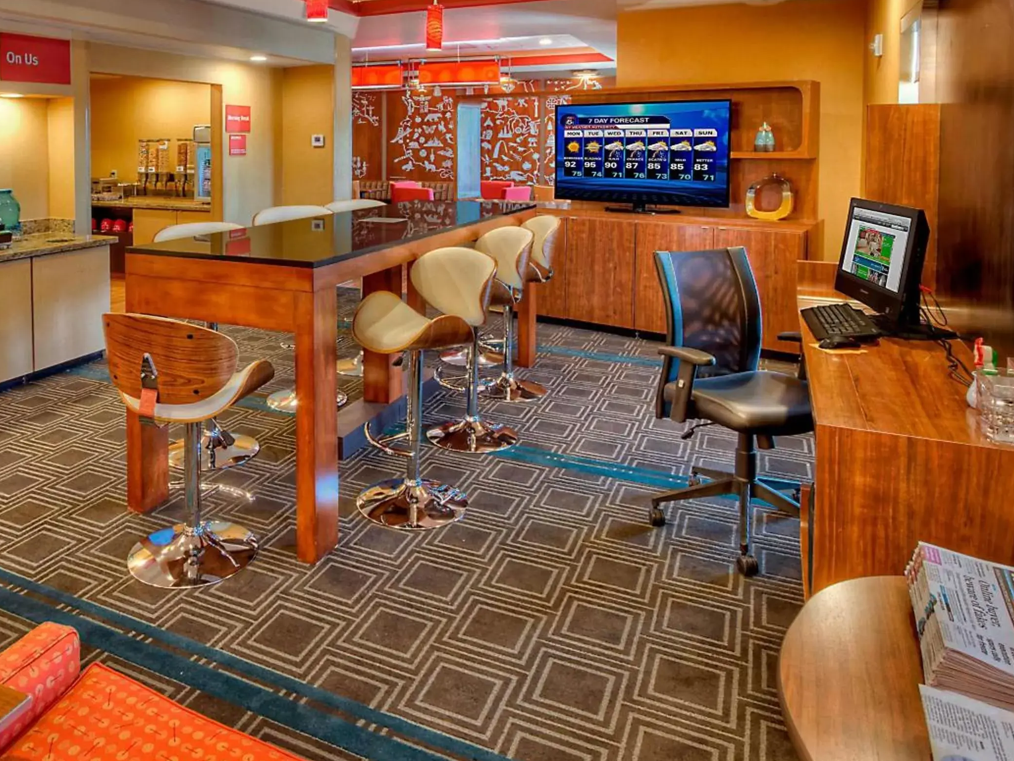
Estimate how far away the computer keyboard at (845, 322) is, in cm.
298.4
